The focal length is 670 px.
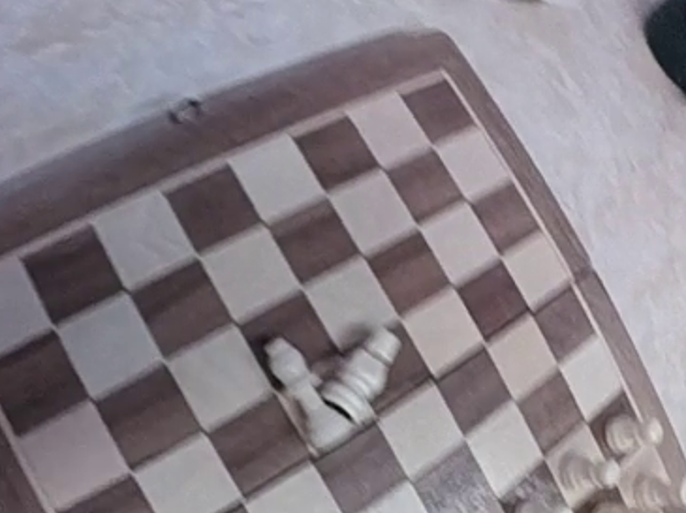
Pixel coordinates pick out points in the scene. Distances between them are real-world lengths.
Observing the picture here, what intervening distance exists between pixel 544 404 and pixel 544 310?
4.3 centimetres

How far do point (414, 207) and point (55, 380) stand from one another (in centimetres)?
16.6

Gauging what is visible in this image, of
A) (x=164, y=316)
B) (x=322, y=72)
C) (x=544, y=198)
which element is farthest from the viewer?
(x=544, y=198)

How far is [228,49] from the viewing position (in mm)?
313

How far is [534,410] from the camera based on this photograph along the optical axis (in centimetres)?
28.3

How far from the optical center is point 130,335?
233 millimetres

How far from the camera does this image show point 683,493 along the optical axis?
0.996 ft

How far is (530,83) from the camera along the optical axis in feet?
1.243

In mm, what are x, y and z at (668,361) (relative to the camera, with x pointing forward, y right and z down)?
(356, 192, 59)

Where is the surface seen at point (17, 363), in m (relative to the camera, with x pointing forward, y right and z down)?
(0.215, -0.115, 0.037)

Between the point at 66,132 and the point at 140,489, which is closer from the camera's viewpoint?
the point at 140,489

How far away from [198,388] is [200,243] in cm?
5.6

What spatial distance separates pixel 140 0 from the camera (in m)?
0.304

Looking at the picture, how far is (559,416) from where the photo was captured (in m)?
0.287

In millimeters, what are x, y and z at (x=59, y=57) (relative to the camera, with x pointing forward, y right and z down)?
(281, -130, -95)

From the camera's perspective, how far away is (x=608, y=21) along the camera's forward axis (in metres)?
0.430

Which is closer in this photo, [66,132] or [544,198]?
[66,132]

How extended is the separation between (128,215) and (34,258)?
0.040 metres

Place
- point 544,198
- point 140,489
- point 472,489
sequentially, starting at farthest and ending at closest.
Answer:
point 544,198, point 472,489, point 140,489

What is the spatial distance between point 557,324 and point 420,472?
99 millimetres

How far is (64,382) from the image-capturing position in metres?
0.219

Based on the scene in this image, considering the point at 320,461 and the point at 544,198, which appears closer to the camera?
the point at 320,461

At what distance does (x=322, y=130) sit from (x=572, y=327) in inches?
5.82
